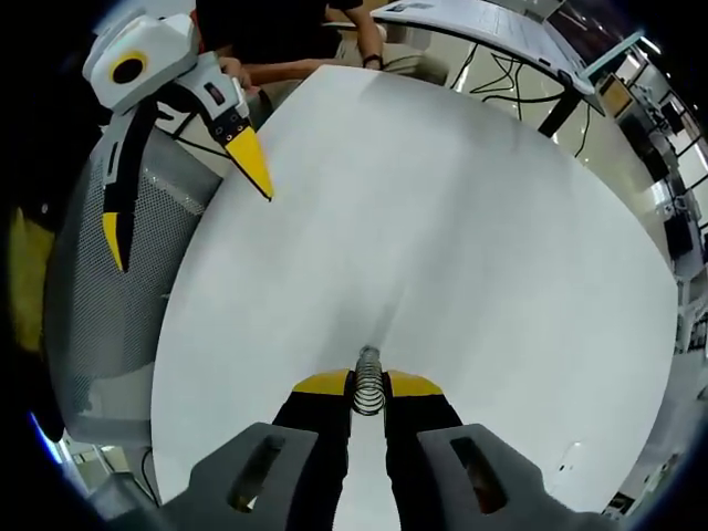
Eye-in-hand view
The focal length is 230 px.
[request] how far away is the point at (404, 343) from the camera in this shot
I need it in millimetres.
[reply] 196
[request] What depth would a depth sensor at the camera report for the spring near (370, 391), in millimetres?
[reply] 100
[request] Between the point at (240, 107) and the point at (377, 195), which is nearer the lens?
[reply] point at (240, 107)
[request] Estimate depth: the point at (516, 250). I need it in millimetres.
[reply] 212
